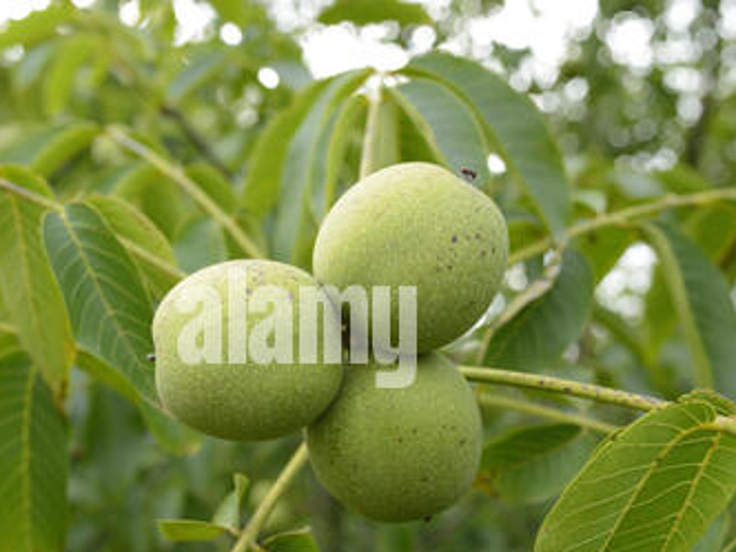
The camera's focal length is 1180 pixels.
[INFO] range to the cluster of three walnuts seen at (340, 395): 29.5 cm
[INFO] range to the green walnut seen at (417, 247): 28.0 cm
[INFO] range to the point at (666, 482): 26.6 cm
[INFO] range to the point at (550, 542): 26.2 cm
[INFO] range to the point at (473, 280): 28.2 cm
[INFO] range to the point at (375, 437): 28.6 cm
